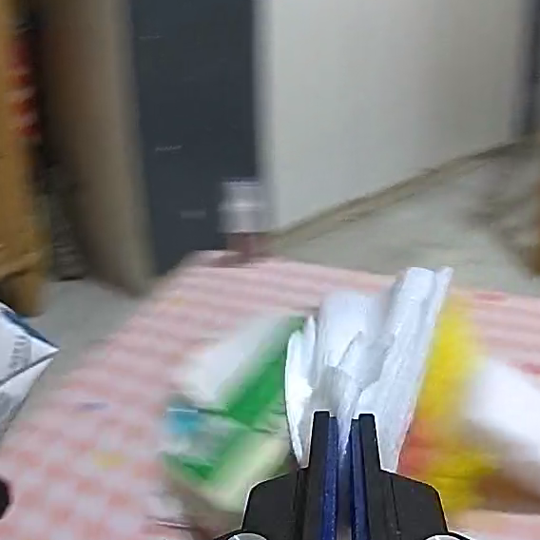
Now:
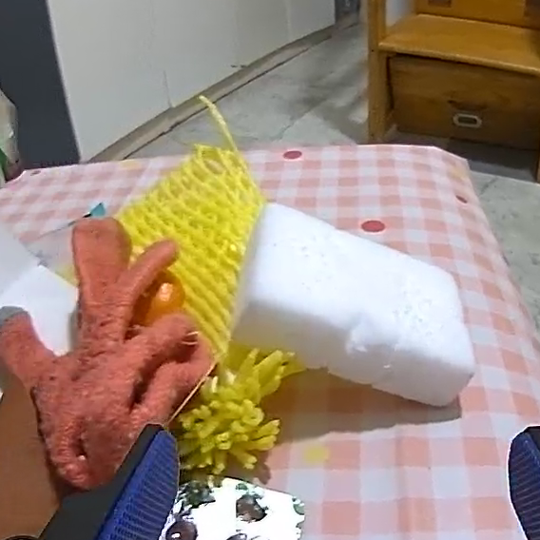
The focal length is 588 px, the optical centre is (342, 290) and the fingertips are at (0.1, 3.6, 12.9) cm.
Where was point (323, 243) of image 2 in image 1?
[516, 387]
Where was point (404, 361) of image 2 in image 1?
out of view
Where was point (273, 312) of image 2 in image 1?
[480, 427]
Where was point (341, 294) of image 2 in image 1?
[518, 422]
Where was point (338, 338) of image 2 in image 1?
[514, 451]
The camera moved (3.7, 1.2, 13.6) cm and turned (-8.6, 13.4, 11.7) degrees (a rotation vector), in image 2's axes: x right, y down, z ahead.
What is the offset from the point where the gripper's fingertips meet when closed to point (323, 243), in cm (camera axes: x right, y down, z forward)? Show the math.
Same point in image 1: (516, 387)
Lens distortion: too large to triangulate
Depth ≈ 24.9 cm
Right of the camera = (x − centre x) × depth / focal length = (323 − 342) × 24.9 / 588 = -0.8 cm
Down from the camera = (y − centre y) × depth / focal length = (243 − 290) × 24.9 / 588 = -2.0 cm
Offset = (right, down, depth) − fingertips = (-0.8, -2.0, 24.9) − (0.1, 3.6, 12.9) = (-0.9, -5.6, 12.0) cm
Between the fingers? no
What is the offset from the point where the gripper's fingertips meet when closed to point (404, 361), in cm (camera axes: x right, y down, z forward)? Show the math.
Same point in image 1: out of view, so can't triangulate
Depth ≈ 23.2 cm
Right of the camera = (x − centre x) × depth / focal length = (404 − 342) × 23.2 / 588 = 2.4 cm
Down from the camera = (y − centre y) × depth / focal length = (361 − 290) × 23.2 / 588 = 2.8 cm
Offset = (right, down, depth) − fingertips = (2.4, 2.8, 23.2) − (0.1, 3.6, 12.9) = (2.3, -0.8, 10.3) cm
Between the fingers? no
